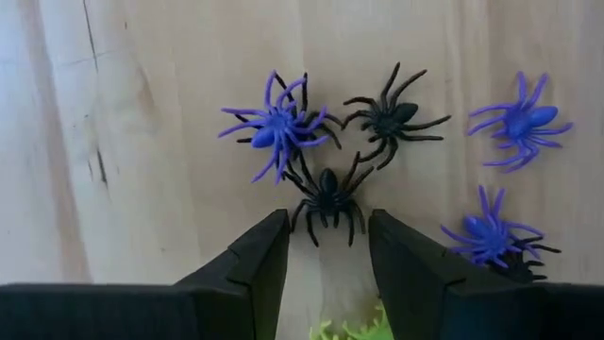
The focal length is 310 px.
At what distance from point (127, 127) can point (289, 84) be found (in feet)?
0.191

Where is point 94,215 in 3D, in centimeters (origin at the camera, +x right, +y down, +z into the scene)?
(-7.6, 1.6, 11.0)

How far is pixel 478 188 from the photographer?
0.105 meters

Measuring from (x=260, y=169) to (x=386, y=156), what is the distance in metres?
0.044

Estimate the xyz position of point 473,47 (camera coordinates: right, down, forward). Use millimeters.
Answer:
(56, -41, 99)

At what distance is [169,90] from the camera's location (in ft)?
0.340

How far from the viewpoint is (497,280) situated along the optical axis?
0.062 meters

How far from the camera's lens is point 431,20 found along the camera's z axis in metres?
0.099

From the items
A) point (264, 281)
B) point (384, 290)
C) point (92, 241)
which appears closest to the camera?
point (264, 281)

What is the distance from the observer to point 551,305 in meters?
0.039

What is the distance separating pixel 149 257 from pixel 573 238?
6.00 inches

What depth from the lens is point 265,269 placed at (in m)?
0.067

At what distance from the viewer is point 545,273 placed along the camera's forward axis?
0.357 ft

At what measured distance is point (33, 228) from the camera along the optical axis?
0.366ft

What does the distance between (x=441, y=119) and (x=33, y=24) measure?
0.140 m

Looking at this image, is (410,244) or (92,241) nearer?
(410,244)

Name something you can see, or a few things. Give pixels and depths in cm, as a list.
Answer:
- black spider (327, 195): 10.6 cm

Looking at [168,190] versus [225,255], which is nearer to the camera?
[225,255]
